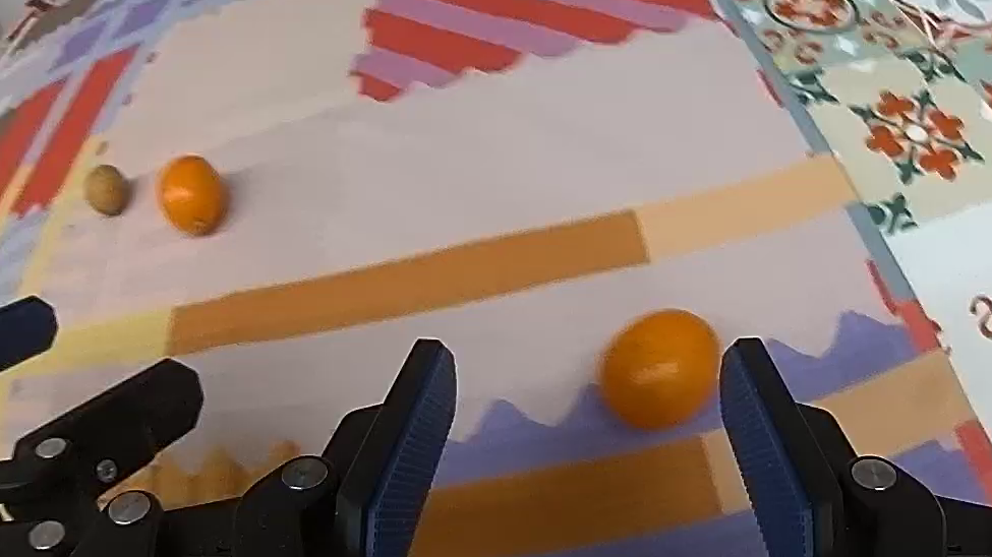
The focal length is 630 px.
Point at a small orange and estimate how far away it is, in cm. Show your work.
Pixel: (660, 367)
Opposite edges: (609, 409), (714, 330)
Size in the image = sqrt((714 - 609)^2 + (409 - 330)^2) = 131 px
Physical size ≈ 3.5 cm
Depth = focal length * physical size / size in the image = 630 * 3.5 / 131 = 16.8 cm
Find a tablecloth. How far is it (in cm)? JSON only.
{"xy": [538, 136], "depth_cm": 25.6}
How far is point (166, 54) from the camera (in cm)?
37.2
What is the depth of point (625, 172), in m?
0.237
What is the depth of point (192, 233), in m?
0.238
